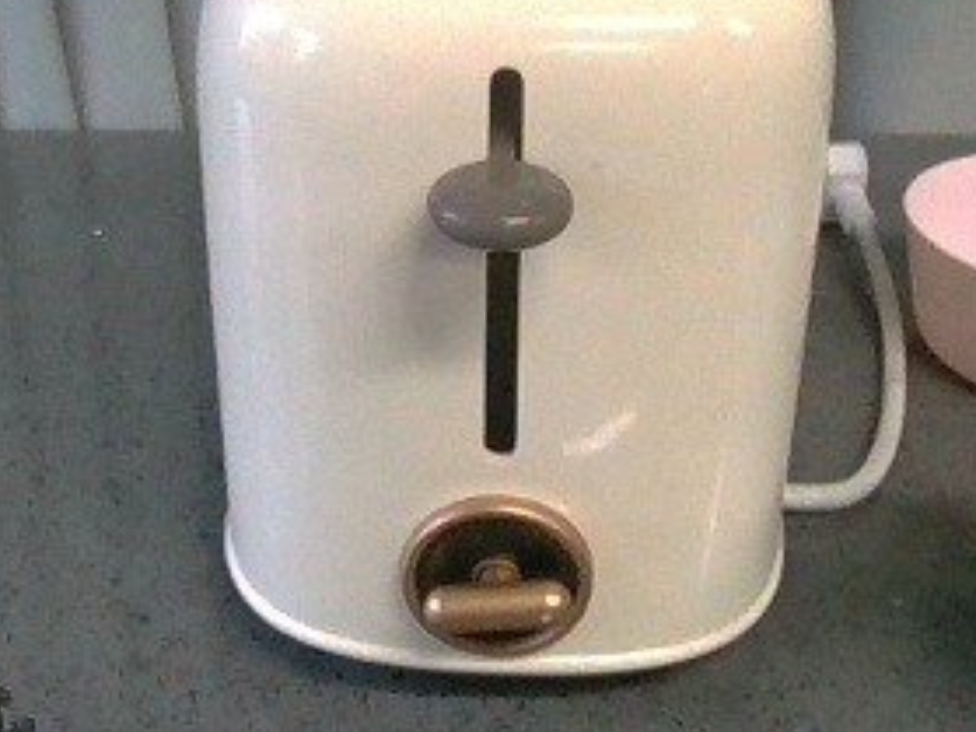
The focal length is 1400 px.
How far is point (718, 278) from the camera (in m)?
0.261
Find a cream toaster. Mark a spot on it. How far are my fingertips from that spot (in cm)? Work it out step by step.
Where the fingertips would meet: at (555, 655), depth: about 10.2 cm
Cream toaster: at (515, 155), depth: about 24.4 cm
Forward = object depth - fingertip depth = 24.4 - 10.2 = 14.2 cm
Right of the fingertips: about 0.6 cm
Down from the fingertips: about -5.7 cm
Distance = sqrt(forward^2 + right^2 + down^2) = sqrt(14.2^2 + 0.6^2 + (-5.7)^2) = 15.3 cm
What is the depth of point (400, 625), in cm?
29.5
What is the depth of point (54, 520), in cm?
37.3
